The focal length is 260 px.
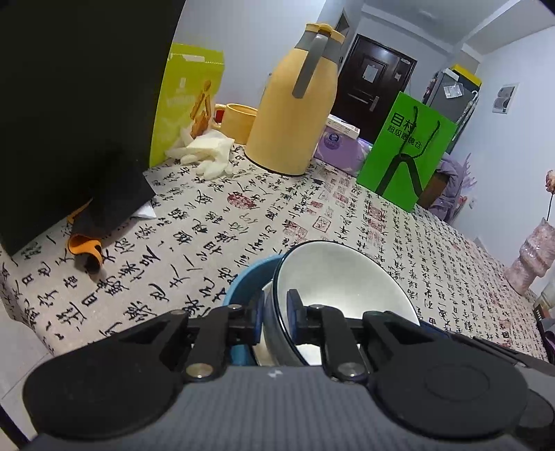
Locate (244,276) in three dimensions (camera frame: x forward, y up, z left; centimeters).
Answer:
(17.9, -3.2, 2.2)

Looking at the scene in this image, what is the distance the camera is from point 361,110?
4359 mm

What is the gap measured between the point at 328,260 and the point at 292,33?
3.005 m

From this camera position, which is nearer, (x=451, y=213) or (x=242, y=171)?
(x=242, y=171)

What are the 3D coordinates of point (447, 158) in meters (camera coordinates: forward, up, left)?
(1.132, 0.387, -0.916)

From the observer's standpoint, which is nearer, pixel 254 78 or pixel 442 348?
pixel 442 348

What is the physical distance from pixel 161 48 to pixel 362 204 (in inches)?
19.54

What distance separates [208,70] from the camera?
1.349 ft

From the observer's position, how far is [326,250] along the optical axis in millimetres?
175

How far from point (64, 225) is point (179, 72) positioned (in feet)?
0.904

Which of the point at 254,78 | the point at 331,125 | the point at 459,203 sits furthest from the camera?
the point at 254,78

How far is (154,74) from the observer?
271 mm

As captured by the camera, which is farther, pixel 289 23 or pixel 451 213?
pixel 289 23

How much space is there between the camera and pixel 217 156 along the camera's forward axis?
0.437m

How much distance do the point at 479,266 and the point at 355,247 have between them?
0.486 m

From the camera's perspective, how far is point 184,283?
0.797ft

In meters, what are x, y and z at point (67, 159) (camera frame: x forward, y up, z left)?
(0.205, 0.077, 0.226)

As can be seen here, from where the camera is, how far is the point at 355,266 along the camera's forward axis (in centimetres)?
18.0

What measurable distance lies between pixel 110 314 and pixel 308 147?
46.1 centimetres

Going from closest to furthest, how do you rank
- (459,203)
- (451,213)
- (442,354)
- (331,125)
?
(442,354) → (331,125) → (451,213) → (459,203)

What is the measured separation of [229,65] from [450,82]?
2695mm

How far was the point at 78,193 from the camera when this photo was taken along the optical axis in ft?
0.809

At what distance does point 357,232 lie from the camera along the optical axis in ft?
1.465
